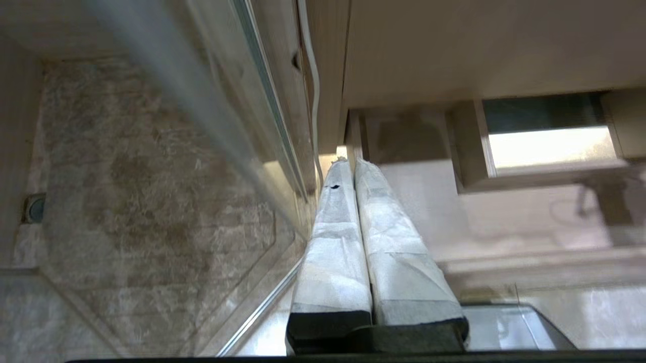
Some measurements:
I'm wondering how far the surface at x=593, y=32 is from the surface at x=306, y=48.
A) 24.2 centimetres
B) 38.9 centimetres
B

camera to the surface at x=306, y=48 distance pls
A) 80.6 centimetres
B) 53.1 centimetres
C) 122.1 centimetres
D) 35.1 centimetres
D

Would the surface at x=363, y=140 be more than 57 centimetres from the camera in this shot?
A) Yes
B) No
A

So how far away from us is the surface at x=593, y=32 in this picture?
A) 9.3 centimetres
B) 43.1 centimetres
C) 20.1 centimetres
B

